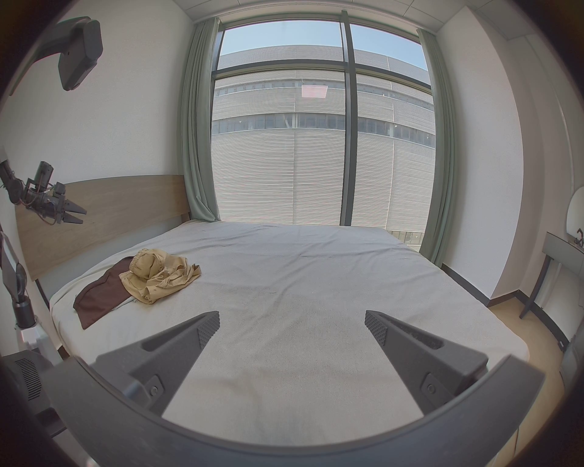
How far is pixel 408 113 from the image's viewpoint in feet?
3.588

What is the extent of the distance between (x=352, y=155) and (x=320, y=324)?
1360 mm

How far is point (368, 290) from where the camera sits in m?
0.529

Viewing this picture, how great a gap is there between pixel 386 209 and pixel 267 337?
5.005 ft

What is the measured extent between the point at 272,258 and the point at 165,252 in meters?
0.508

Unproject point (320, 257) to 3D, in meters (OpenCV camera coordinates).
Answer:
(0.149, 0.121, 0.803)

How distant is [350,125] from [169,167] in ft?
5.625

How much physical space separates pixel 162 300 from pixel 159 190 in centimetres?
111.5

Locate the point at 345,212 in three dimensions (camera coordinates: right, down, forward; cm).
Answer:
(51.1, -19.8, 142.4)

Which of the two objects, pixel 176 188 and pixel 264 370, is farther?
pixel 176 188

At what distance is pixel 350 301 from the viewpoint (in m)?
0.481

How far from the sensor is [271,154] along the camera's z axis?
1405 millimetres

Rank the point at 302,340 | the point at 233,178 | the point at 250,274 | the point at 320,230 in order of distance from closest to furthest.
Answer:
the point at 302,340
the point at 250,274
the point at 320,230
the point at 233,178

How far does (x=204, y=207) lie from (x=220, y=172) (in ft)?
1.266

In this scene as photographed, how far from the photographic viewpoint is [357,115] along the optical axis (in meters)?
1.140

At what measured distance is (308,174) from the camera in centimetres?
145.4

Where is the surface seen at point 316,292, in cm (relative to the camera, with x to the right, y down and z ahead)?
(8.9, 20.6, 53.4)

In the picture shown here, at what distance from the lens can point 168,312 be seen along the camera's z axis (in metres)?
0.390

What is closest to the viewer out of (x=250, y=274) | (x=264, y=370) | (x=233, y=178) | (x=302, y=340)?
(x=264, y=370)

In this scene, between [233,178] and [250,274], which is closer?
[250,274]

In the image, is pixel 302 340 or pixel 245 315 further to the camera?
pixel 245 315

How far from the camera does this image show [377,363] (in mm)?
265

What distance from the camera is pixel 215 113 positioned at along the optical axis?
128.7cm
